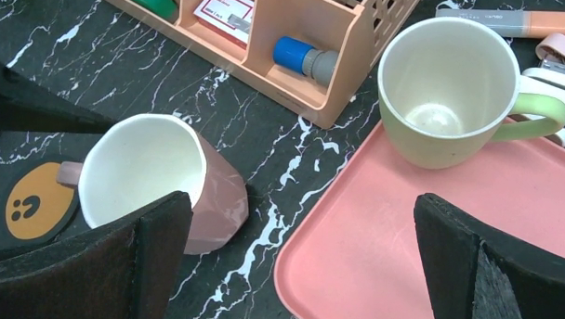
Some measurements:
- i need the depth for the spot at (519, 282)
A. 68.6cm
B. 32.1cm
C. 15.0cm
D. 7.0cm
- D.
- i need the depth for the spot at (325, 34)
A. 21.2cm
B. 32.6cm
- B.
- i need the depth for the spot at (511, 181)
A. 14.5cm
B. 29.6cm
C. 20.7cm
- B.
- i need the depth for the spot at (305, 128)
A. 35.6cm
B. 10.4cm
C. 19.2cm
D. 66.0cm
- A.
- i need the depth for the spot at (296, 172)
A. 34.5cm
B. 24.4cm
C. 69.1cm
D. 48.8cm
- A.
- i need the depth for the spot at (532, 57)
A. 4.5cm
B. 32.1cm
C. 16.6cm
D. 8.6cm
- B.
